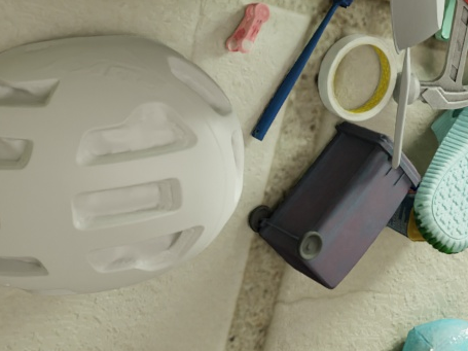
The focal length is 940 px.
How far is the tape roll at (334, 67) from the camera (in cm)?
102.1
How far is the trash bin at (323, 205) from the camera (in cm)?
99.5
